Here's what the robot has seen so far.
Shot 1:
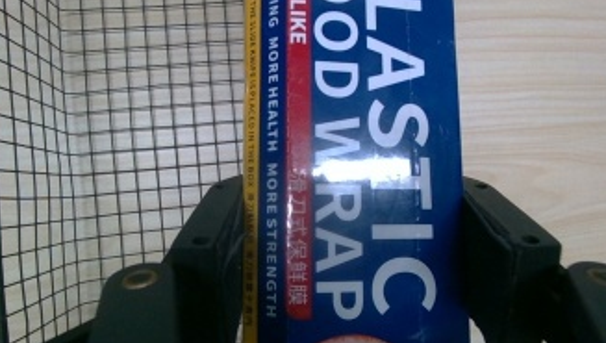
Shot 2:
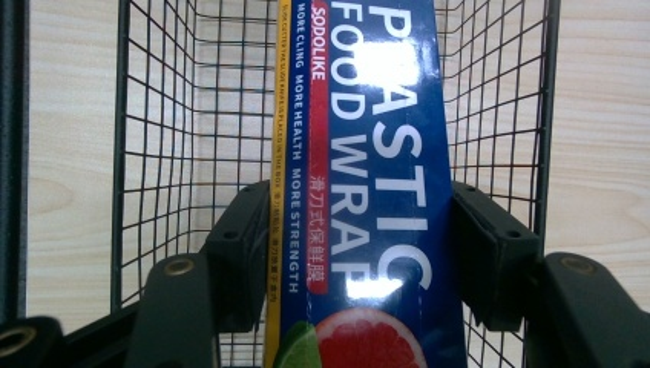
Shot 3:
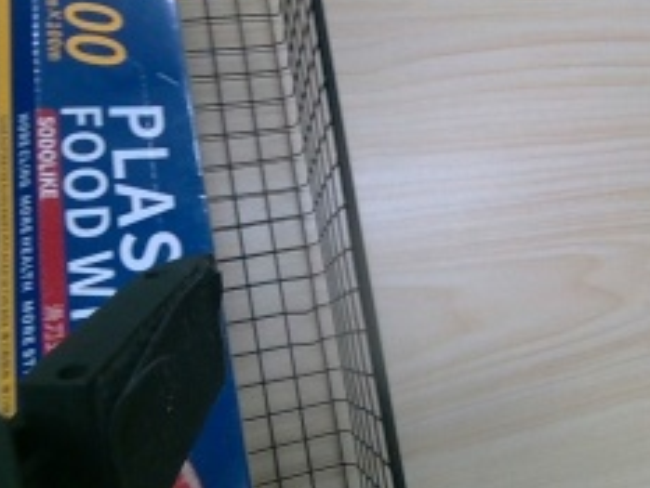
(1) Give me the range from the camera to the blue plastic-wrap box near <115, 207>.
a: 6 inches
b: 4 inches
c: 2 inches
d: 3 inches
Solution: a
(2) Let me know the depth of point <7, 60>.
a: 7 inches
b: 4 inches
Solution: a
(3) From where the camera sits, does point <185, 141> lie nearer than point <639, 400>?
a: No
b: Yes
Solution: b
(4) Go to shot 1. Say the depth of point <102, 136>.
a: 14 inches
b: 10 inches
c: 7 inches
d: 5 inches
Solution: b
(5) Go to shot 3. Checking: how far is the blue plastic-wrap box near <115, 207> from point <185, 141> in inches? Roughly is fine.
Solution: 1 inch
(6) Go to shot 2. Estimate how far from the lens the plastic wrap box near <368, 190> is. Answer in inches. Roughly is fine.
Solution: 3 inches
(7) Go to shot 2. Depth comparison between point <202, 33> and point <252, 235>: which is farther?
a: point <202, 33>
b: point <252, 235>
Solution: a
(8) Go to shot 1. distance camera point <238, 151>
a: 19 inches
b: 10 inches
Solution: b
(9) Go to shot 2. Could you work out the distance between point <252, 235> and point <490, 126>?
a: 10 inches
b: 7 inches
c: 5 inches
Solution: b
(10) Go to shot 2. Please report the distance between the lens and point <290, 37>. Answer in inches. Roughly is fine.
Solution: 4 inches
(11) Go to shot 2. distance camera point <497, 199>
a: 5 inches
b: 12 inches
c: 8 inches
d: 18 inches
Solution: c
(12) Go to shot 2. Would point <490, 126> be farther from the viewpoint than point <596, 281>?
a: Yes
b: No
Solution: a
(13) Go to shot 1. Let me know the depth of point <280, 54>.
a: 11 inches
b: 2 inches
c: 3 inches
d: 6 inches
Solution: c
